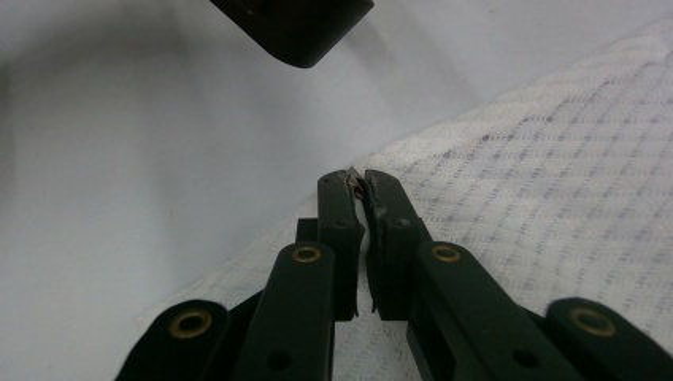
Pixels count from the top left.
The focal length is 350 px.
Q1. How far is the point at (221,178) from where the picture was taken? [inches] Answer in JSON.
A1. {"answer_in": 5.1}

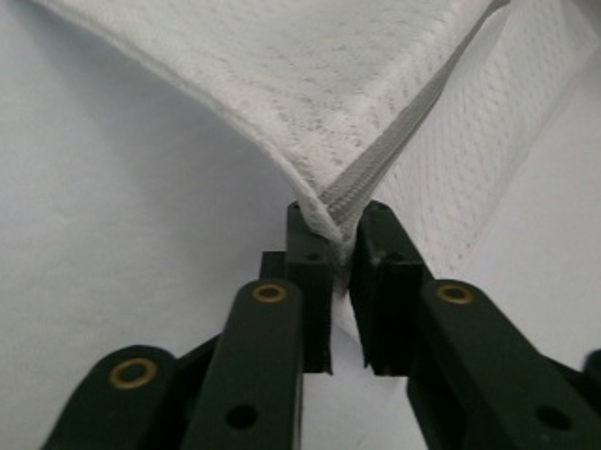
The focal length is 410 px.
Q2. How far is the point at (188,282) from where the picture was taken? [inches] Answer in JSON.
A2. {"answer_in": 4.3}

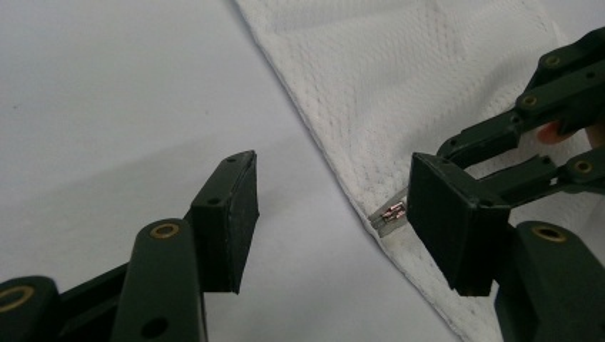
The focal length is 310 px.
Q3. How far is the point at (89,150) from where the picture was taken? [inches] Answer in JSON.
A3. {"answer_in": 4.7}

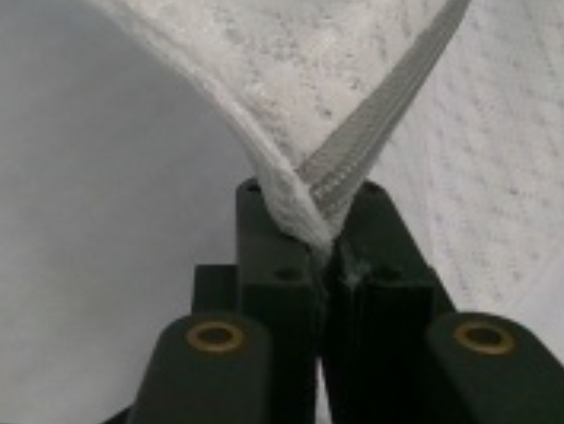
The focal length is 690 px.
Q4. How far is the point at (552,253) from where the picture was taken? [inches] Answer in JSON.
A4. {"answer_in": 6.6}

